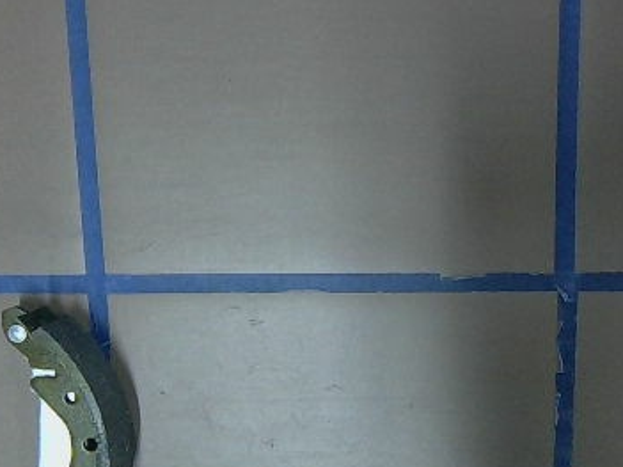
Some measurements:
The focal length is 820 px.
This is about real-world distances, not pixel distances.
Query: Straight-line distance, the point at (x=48, y=9) to the point at (x=118, y=221)?
Result: approx. 10.7 centimeters
Query: What's the depth of the point at (x=128, y=448) in this frame?
Result: approx. 43.1 centimeters
Query: Where along the depth axis is the point at (x=139, y=208), counting from the camera?
Result: approx. 42.4 centimeters
Query: Say how far the point at (x=128, y=448) is from the point at (x=302, y=116).
Result: approx. 19.3 centimeters
Query: The point at (x=302, y=116) — depth?
Result: approx. 40.9 centimeters
Query: please estimate depth for the point at (x=48, y=9)
Result: approx. 41.8 centimeters
